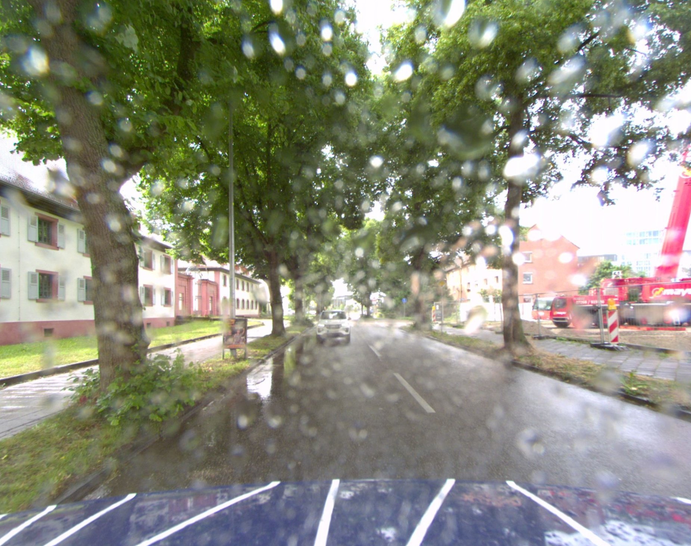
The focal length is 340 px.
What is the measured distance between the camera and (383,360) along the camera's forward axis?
10447 mm

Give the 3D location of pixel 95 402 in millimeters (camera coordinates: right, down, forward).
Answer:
(-3218, 1660, 4138)

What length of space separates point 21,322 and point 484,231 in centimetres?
2487

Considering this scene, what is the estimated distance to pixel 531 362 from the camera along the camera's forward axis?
9198 millimetres

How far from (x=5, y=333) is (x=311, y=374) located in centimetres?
1611

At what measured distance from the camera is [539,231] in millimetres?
45689

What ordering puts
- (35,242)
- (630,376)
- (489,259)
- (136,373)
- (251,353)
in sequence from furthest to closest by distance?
(489,259) > (35,242) > (251,353) > (630,376) > (136,373)

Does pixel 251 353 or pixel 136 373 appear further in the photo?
pixel 251 353

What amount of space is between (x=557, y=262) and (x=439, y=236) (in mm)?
30988

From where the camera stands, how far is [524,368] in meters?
8.83

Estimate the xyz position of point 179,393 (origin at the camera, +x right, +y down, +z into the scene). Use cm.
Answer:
(-233, 168, 454)

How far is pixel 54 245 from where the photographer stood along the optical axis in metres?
18.3

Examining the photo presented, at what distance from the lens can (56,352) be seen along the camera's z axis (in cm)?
1087

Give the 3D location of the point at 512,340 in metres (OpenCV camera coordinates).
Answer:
(5.08, 2.09, 10.36)

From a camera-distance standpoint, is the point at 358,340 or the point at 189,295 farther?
the point at 189,295

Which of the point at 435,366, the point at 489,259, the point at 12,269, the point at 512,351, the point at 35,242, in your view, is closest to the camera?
the point at 435,366

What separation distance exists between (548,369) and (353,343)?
8696 millimetres

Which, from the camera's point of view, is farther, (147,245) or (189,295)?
(189,295)

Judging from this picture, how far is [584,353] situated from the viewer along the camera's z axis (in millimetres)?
10849

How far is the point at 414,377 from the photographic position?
308 inches

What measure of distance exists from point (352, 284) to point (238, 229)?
50659 millimetres

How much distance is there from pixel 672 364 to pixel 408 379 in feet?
22.8

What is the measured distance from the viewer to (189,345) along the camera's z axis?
1393cm
